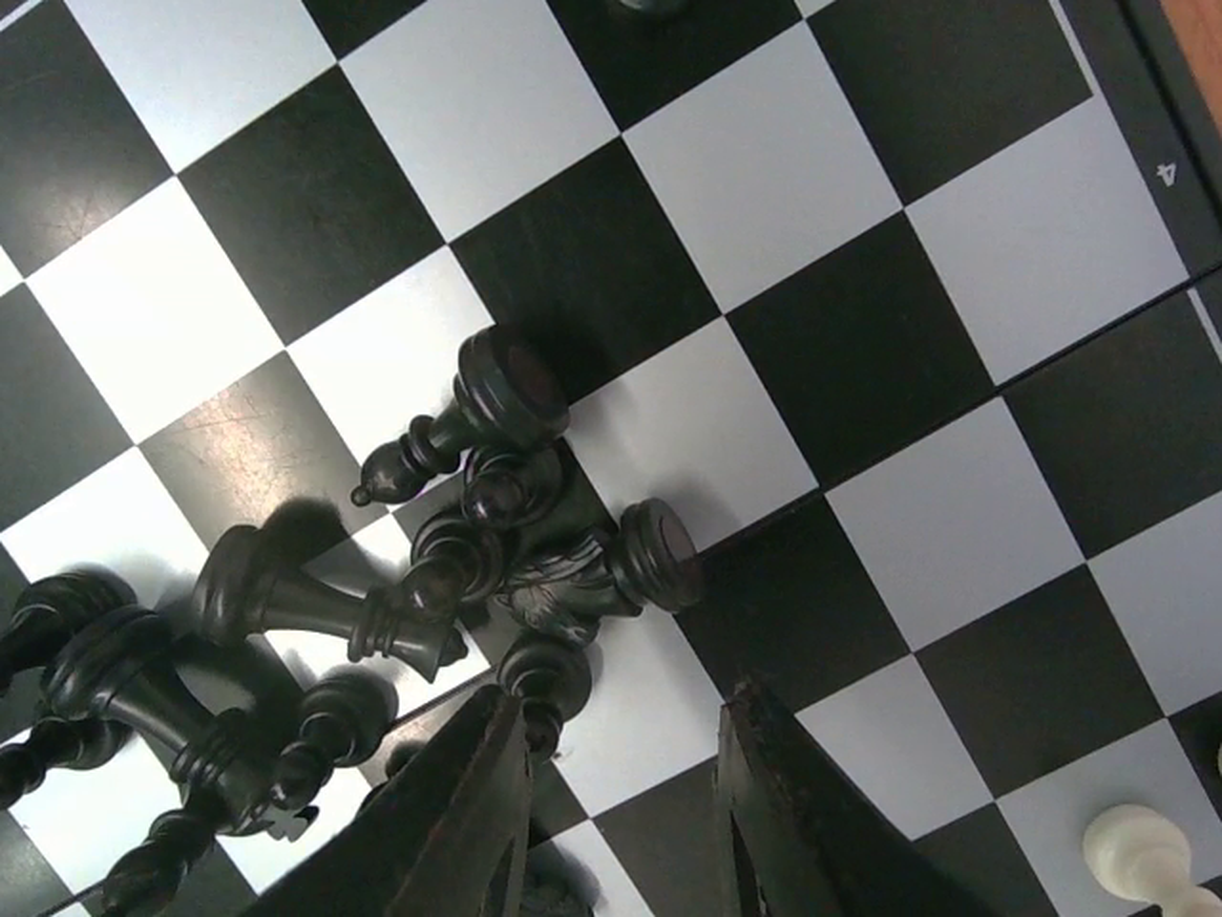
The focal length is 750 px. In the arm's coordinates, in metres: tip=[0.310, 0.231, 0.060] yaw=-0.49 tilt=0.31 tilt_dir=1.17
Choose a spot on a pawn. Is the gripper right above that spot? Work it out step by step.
Pawn: at (62, 744)
Spot straight below the gripper: (627, 632)
Error right in the picture: about -0.093 m
Error up in the picture: about -0.018 m
Picture right, in the arm's axes = (cos(yaw), sin(yaw)) = (cos(-0.49), sin(-0.49)) = (0.882, -0.471)
Picture up, in the arm's axes = (-sin(yaw), cos(yaw)) = (0.471, 0.882)
Move = error right * picture right + error up * picture up = -0.093 * (0.882, -0.471) + (-0.018) * (0.471, 0.882) = (-0.091, 0.028) m
New position = tip + move = (0.310, 0.231) + (-0.091, 0.028) = (0.219, 0.259) m
Length of the move = sqrt((-0.091)^2 + 0.028^2) = 0.095 m
Lined up (within 0.02 m)? 0.095 >= 0.02, so no
